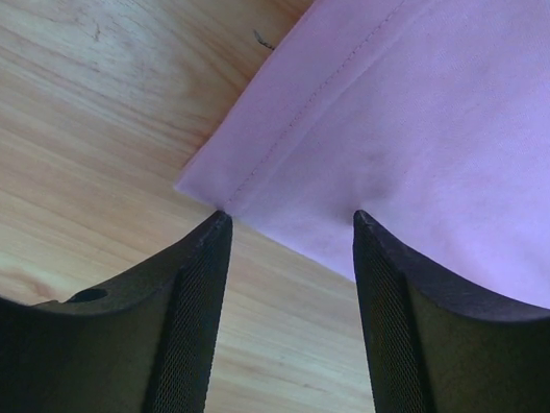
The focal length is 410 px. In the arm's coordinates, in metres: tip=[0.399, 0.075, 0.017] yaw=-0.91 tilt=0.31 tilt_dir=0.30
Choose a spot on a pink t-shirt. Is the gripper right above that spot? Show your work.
Pink t-shirt: pixel (441, 97)
Where the gripper would land: (290, 214)
Gap right in the picture: about 0.049 m
Gap up in the picture: about 0.045 m
Picture right, in the arm's axes = (cos(yaw), sin(yaw)) = (cos(-0.91), sin(-0.91)) = (0.614, -0.790)
Picture up, in the arm's axes = (-sin(yaw), cos(yaw)) = (0.790, 0.614)
Move = gap right * picture right + gap up * picture up = 0.049 * (0.614, -0.790) + 0.045 * (0.790, 0.614) = (0.066, -0.011) m
Target = tip + move = (0.399, 0.075) + (0.066, -0.011) = (0.465, 0.064) m
Length of the move = sqrt(0.066^2 + (-0.011)^2) = 0.067 m
Lined up (within 0.02 m)? 0.067 >= 0.02, so no
